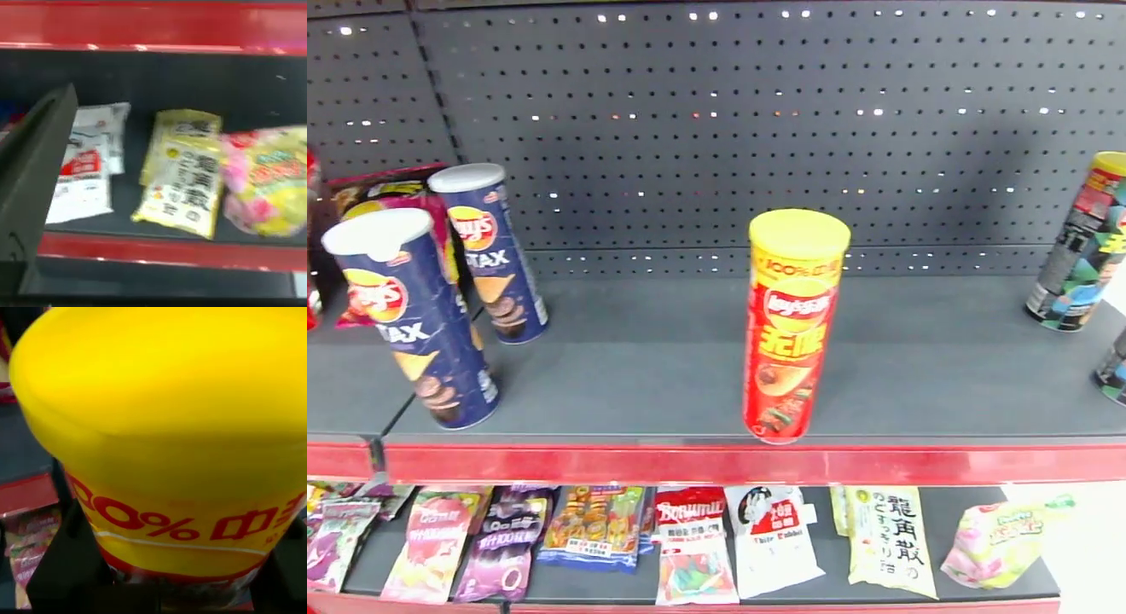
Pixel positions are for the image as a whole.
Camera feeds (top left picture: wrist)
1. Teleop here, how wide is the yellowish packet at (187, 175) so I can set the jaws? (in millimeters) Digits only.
119
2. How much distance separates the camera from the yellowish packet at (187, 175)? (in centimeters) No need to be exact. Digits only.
65
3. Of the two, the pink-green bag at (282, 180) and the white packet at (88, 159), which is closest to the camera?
pink-green bag
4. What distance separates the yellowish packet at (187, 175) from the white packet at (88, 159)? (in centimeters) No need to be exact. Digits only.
18
